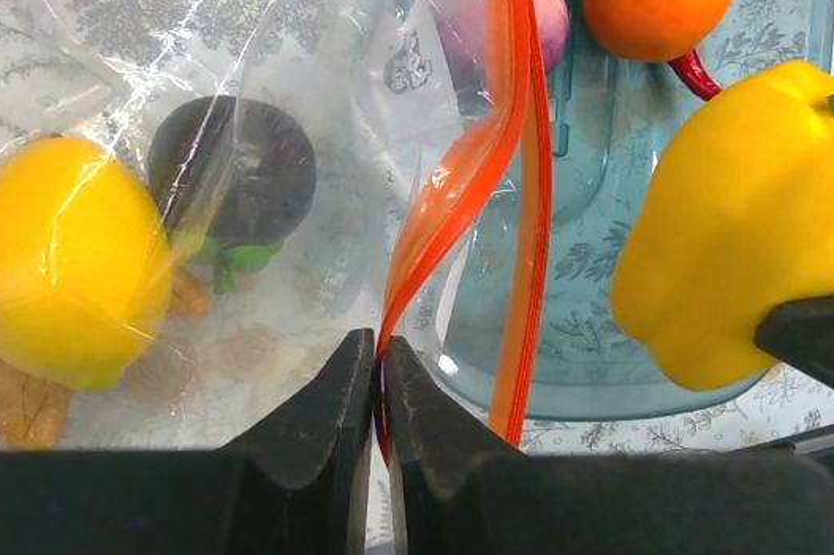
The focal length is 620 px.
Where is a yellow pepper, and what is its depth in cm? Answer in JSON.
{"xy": [773, 207], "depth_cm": 14.7}
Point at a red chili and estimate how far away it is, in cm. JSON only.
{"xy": [689, 68], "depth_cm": 36.4}
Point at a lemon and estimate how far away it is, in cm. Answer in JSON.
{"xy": [70, 274], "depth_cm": 20.0}
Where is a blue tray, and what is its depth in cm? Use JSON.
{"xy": [619, 109], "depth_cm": 37.9}
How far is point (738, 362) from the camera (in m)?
0.170
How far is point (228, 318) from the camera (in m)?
0.302
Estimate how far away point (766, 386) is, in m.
0.444
